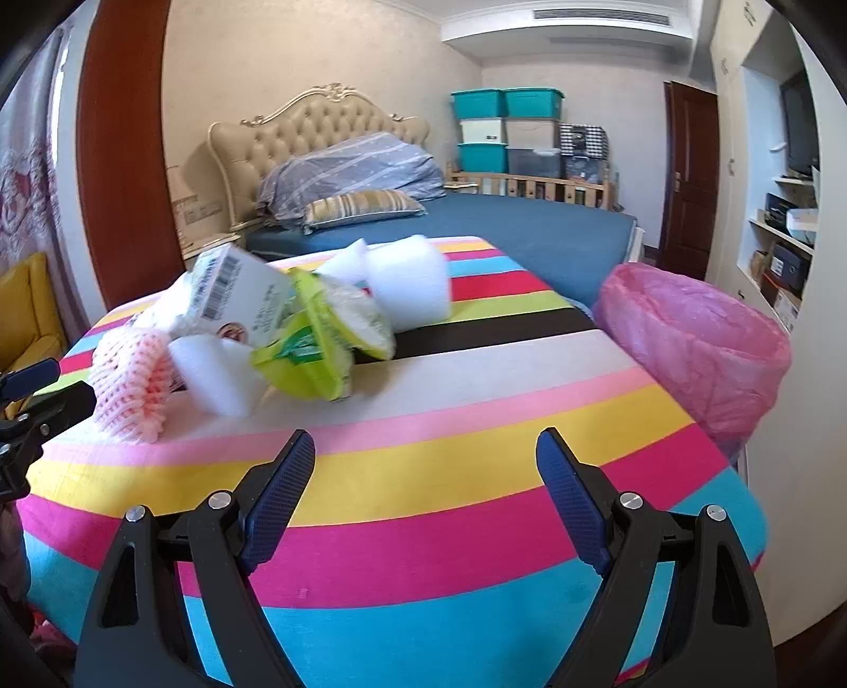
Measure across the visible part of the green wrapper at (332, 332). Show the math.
Real size ≈ 7.9 cm
Edge pixels: (302, 398), (353, 287)
Apparent size = √((353 − 302)² + (398 − 287)²) = 122 px
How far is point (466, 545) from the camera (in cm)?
12.6
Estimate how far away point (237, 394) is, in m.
0.192
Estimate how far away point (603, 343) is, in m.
0.253
